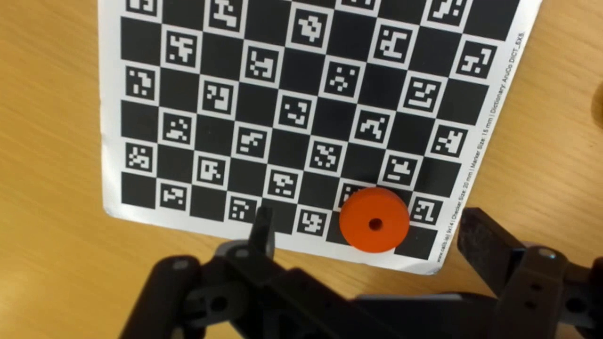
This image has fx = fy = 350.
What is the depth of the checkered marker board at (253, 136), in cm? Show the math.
Real size: about 20.2 cm
Opposite edges: (102, 136), (489, 136)
Size in pixels = 489 - 102 = 387 px
Distance from the camera = focal length * real size / size in pixels = 350 * 20.2 / 387 = 18.3 cm
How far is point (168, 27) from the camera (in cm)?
16.6
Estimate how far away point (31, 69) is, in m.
0.200
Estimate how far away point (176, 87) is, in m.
0.175
